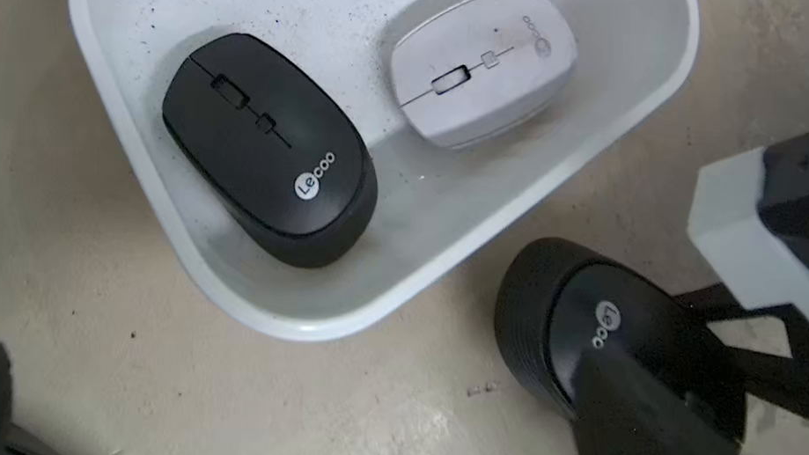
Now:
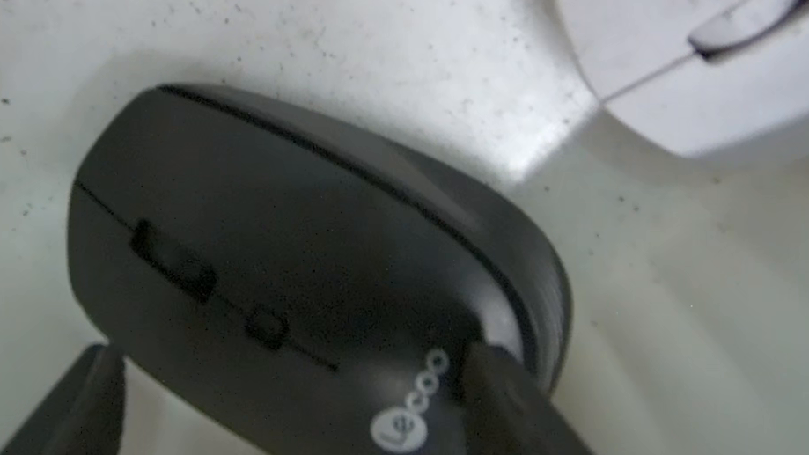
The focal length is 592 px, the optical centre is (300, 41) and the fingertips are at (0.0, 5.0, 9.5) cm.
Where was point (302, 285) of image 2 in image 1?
[285, 112]
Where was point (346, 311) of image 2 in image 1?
[300, 126]
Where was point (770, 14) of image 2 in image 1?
[455, 80]
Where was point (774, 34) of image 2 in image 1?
[456, 87]
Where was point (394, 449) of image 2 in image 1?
[302, 196]
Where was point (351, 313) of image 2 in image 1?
[302, 128]
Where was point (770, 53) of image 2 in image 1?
[455, 94]
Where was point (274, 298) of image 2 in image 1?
[272, 113]
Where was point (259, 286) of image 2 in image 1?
[267, 107]
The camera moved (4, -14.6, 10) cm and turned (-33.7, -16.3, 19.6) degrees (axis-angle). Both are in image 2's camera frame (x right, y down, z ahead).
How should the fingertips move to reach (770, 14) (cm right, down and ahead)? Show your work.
Same point in image 1: (455, 80)
Lens distortion: small
Corrected for the turn = (455, 80) rotated by (33.7, 16.3, -19.6) degrees = (643, -436)
Shift in y = -436 - 14 = -450 px
Pixels from centre = -436 - 41 = -477 px
Depth = (focal length * move down - pixels from centre * move ahead) / shift = (592 * (-14.6) - (-477) * 10) / (-450) = (-8643.2 - (-4770)) / (-450) = -3873.2 / (-450) = 8.6 cm
Right of the camera = (x - centre x) * depth / focal length = (770 - 300) * 8.6 / 592 = 6.8 cm
Down from the camera = (y - centre y) * depth / focal length = (14 - 41) * 8.6 / 592 = -0.4 cm
From the fingertips = (right, down, depth) - fingertips = (6.8, -0.4, 8.6) - (0.0, 5.0, 9.5) = (6.8, -5.4, -0.9) cm
Is that point where the fingertips would close? no
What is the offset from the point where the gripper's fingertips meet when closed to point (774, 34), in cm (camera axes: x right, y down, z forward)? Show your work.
Same point in image 1: (456, 87)
Lens distortion: small
Corrected for the turn = (456, 87) rotated by (33.7, 16.3, -19.6) degrees = (646, -425)
Shift in y = -425 - 34 = -459 px
Pixels from centre = -425 - 41 = -466 px
Depth = (focal length * move down - pixels from centre * move ahead) / shift = (592 * (-14.6) - (-466) * 10) / (-459) = (-8643.2 - (-4660)) / (-459) = -3983.2 / (-459) = 8.7 cm
Right of the camera = (x - centre x) * depth / focal length = (774 - 300) * 8.7 / 592 = 7.0 cm
Down from the camera = (y - centre y) * depth / focal length = (34 - 41) * 8.7 / 592 = -0.1 cm
From the fingertips = (right, down, depth) - fingertips = (7.0, -0.1, 8.7) - (0.0, 5.0, 9.5) = (7.0, -5.1, -0.8) cm
Is that point where the fingertips would close? no
